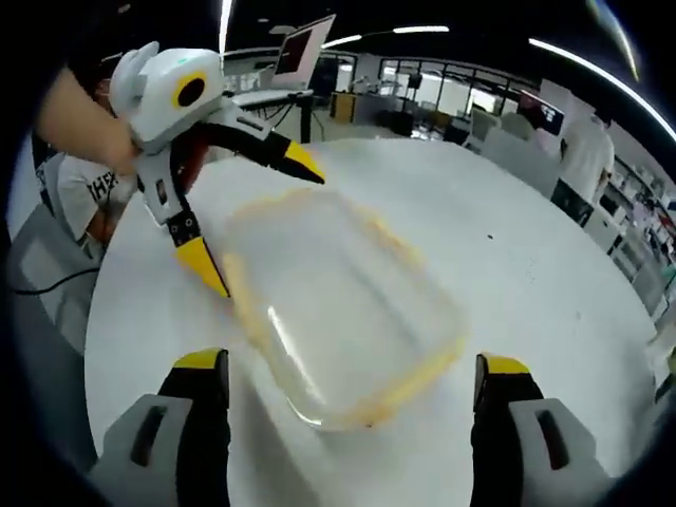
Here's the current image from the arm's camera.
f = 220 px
Operator: Tell me how far into the scene the container at [338, 301] sits, measured from the camera. (Unit: inches) Use a full sentence.
Robot: The distance between the lens and the container at [338, 301] is 7.9in.
Operator: What's farther from the viewpoint: point [450, 98] or point [512, 188]? Use a full sentence.
Robot: Of the pair point [450, 98] and point [512, 188], the one farther out is point [450, 98].
Operator: What's the camera depth reading for point [359, 68], in inches? Use a full sentence.
Robot: Point [359, 68] lies at roughly 156.6in from the camera.
Operator: Distance of point [382, 123] relative to the container at [338, 301], in inches? Use a full sentence.
Robot: Taking depth into account, the container at [338, 301] and point [382, 123] are 206.2in apart.
Operator: Who is nearer to the camera, point [440, 345] or point [311, 446]? Use a full sentence.
Robot: In the depth comparison of point [440, 345] and point [311, 446], the closer one is point [311, 446].
Operator: I need to know which is nearer the camera, point [382, 123] or point [437, 329]. Use a full sentence.
Robot: Of point [437, 329] and point [382, 123], the one nearer the lens is point [437, 329].
